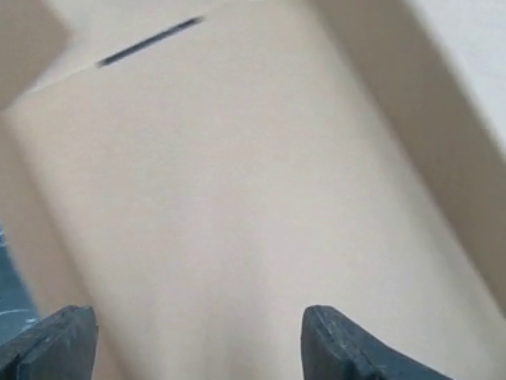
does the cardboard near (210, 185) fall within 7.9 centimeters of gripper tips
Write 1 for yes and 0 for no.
0
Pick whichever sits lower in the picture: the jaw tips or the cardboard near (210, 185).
the jaw tips
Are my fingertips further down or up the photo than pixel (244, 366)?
up
